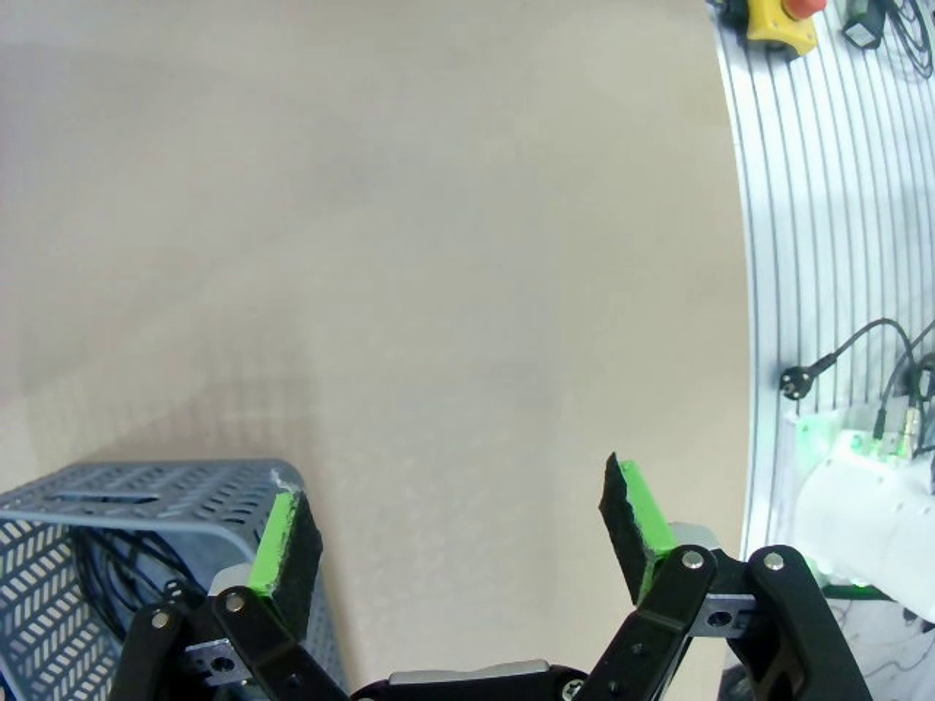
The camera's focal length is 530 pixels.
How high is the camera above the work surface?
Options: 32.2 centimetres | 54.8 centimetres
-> 32.2 centimetres
